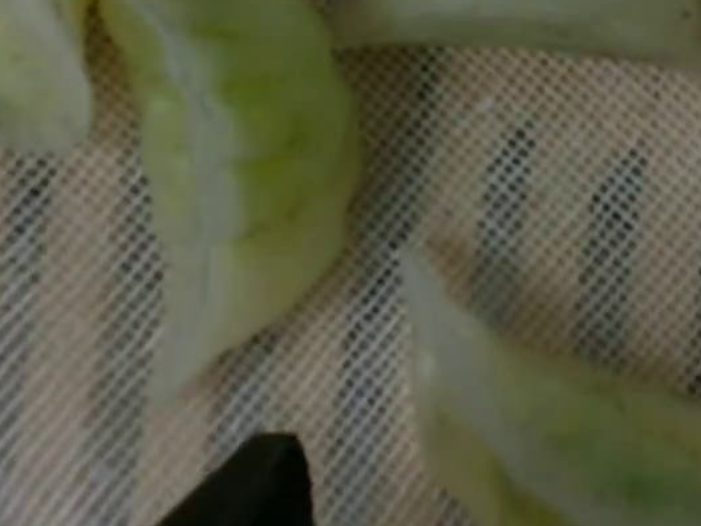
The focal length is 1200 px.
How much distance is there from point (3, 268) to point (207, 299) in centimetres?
2.8

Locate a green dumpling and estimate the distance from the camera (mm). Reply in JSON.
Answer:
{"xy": [611, 493], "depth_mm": 141}

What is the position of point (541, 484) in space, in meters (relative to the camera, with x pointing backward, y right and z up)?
(-0.142, 0.022, -0.026)

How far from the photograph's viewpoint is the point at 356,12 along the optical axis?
5.35 inches

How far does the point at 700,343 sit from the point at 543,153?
31 millimetres

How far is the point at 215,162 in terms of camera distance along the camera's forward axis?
0.406 feet

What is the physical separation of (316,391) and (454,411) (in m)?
0.017

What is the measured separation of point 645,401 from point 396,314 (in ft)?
0.105

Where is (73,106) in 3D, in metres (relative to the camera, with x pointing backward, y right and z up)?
(-0.130, -0.028, 0.016)

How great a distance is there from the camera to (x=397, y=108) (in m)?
0.143

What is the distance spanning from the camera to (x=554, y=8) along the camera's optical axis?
0.415 ft

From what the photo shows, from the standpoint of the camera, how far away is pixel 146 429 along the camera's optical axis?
0.148 m

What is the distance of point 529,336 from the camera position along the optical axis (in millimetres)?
147

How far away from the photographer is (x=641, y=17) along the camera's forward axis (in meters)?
0.128

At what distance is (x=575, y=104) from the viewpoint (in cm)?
14.2
